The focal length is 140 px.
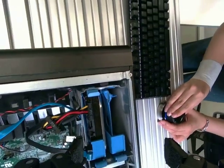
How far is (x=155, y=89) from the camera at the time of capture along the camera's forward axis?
375 mm

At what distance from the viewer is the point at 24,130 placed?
8.77 inches

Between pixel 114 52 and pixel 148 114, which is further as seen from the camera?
pixel 148 114

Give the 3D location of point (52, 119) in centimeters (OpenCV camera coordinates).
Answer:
(-6.5, 3.7, 15.1)

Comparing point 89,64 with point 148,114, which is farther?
point 148,114

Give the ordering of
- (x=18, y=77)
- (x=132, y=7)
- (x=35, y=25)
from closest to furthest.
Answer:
(x=18, y=77) < (x=35, y=25) < (x=132, y=7)

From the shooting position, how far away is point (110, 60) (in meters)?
0.182

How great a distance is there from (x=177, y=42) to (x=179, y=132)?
280 mm

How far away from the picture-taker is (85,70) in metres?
0.173

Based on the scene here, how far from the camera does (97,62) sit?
0.176 m

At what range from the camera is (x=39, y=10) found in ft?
0.998

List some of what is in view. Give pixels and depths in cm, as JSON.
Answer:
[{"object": "disk", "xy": [94, 118], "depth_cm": 19.8}]

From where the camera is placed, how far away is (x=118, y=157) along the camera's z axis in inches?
8.10

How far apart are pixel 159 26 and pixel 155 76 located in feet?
0.458

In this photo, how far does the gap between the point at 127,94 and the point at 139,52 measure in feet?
0.620

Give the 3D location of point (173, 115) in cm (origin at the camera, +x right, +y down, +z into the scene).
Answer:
(16.6, 7.8, 36.4)

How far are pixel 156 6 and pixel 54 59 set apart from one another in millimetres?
332

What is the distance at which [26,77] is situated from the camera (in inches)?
5.98
